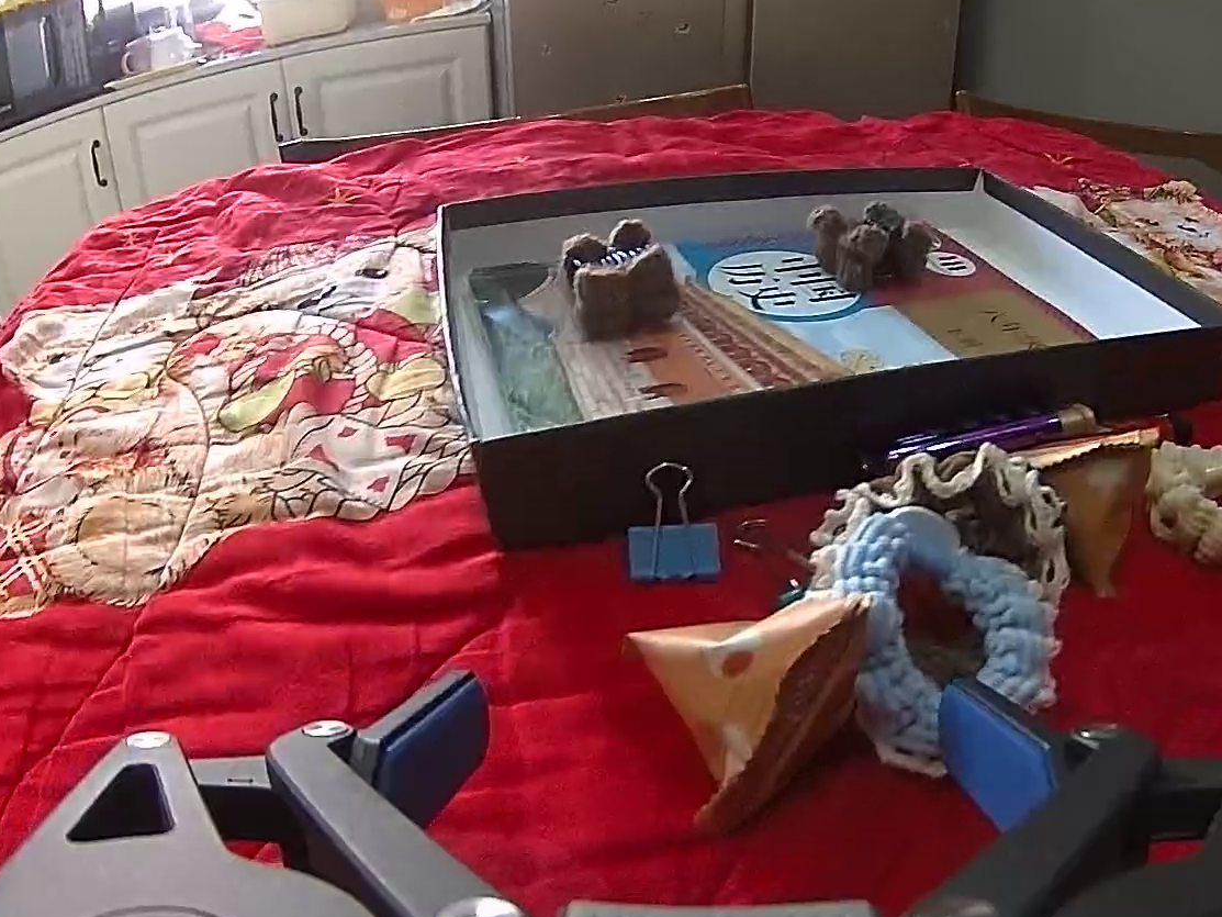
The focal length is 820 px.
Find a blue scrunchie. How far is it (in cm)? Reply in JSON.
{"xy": [897, 699], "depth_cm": 17.0}
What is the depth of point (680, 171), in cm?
53.1
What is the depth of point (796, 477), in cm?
25.4
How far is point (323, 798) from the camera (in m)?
0.079
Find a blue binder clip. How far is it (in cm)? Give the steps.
Position in the image: (665, 549)
Edge pixels: (671, 462), (675, 580)
Size in the image = sqrt((675 - 671)^2 + (580 - 462)^2) = 118 px
Actual size: about 3.4 cm
Distance from the camera = focal length * actual size / size in the image = 820 * 3.4 / 118 = 23.6 cm
